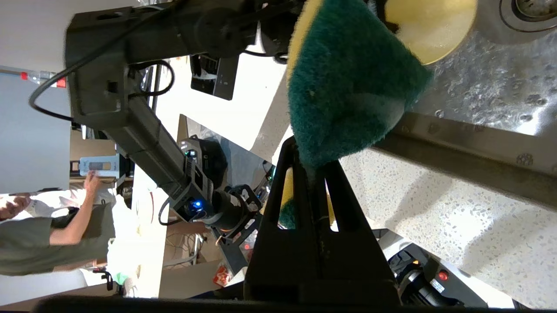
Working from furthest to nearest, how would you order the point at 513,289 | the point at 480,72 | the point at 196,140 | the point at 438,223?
the point at 196,140 → the point at 480,72 → the point at 438,223 → the point at 513,289

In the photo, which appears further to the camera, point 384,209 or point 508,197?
point 384,209

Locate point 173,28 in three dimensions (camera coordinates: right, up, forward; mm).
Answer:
(-120, 148, 320)

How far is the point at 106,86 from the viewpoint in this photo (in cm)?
33.5

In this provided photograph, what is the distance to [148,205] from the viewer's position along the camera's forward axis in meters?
1.449

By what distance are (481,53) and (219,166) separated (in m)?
2.275

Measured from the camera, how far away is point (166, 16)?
32.0 cm

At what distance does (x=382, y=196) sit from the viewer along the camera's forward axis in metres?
0.403

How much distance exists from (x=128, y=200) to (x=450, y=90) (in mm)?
1716

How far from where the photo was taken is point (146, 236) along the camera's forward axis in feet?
4.872

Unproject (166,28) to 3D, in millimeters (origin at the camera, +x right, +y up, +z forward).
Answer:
(-129, 148, 320)

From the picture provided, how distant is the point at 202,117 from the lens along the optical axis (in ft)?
3.057

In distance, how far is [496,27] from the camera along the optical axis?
0.466m

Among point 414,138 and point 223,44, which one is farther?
point 414,138

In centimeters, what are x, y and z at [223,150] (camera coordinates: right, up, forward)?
(-51.3, 5.9, 262.4)

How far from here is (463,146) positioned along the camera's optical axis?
1.617 feet

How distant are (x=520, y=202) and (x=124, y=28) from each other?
463mm

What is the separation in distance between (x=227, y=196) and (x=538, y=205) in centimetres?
54.2

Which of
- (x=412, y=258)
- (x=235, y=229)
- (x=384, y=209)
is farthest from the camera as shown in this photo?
(x=412, y=258)

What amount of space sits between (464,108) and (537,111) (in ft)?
0.327

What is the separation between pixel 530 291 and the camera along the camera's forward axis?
0.891ft

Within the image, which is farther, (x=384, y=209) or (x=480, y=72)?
(x=480, y=72)

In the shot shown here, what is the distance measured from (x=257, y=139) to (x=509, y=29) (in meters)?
0.508
